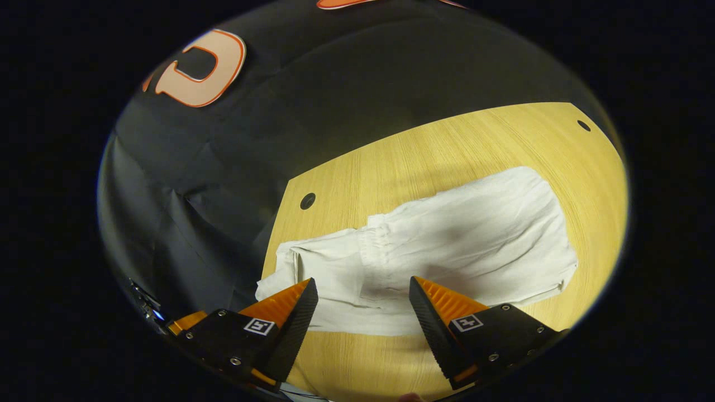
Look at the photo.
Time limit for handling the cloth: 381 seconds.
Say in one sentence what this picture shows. A fisheye view shows a two-jawed gripper with orange and black fingers over a white cloth item lying on a light wooden table.
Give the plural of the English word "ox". Oxen
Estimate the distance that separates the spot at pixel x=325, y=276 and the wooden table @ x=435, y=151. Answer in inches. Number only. 14.0
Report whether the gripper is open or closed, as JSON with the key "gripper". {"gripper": "open"}
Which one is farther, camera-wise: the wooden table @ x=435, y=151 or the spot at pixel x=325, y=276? wooden table @ x=435, y=151
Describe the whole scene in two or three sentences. A white piece of fabric, possibly a garment with a gathered band, lies on a pale wood-grain tabletop with round dark holes near its edge. Two orange and black gripper fingers reach in from the bottom of the view. Behind the table is dark cloth with partly visible pale lettering outlined in orange.
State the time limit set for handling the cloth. 381 seconds
